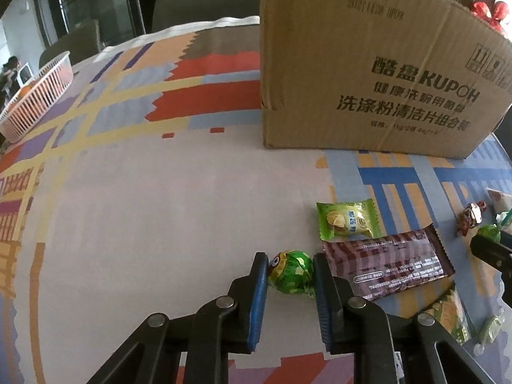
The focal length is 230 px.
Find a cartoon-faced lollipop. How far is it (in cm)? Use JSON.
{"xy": [291, 272], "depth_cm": 10.5}
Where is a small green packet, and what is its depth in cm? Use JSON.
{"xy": [345, 220], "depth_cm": 14.4}
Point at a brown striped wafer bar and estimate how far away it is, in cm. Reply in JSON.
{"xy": [386, 264], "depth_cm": 13.5}
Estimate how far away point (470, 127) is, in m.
0.156
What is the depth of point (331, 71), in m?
0.121
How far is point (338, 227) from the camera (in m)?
0.143
